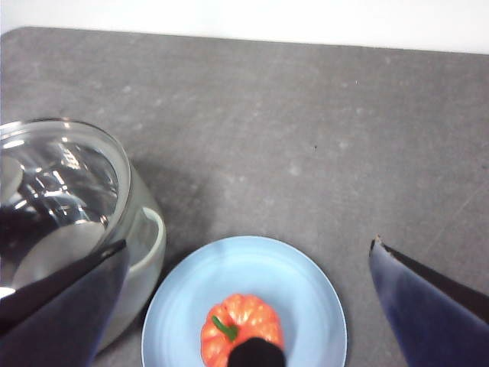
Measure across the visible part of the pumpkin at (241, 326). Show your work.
Actual size ≈ 7.1 cm
Opposite edges: (201, 340), (276, 314)
Apparent size = √((276 − 201)² + (340 − 314)²) = 79 px
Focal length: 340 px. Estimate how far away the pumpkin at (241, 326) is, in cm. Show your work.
Distance from the camera = focal length × actual size / apparent size = 340 × 7.1 / 79 = 30.6 cm
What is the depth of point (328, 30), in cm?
67.0
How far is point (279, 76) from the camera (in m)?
0.632
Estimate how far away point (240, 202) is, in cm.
46.2
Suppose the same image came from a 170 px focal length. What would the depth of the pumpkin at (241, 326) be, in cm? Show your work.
Distance from the camera = focal length × actual size / apparent size = 170 × 7.1 / 79 = 15.3 cm
